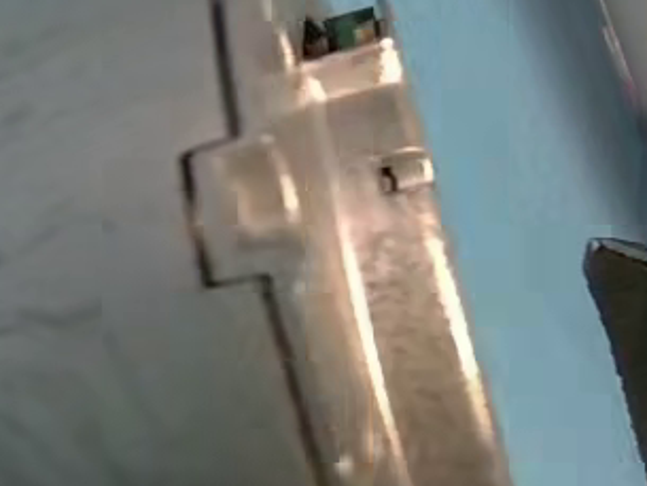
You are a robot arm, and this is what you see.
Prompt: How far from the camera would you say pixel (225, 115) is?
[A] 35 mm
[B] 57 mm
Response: [B] 57 mm

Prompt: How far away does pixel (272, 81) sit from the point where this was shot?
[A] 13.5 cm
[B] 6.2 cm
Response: [B] 6.2 cm

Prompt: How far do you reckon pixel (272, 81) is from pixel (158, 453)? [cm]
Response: 2.8 cm.

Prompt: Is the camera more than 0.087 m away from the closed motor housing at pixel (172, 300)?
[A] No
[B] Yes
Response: [A] No

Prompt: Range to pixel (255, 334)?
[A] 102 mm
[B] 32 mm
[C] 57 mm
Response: [C] 57 mm

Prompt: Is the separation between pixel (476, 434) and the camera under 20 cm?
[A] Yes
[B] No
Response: [A] Yes

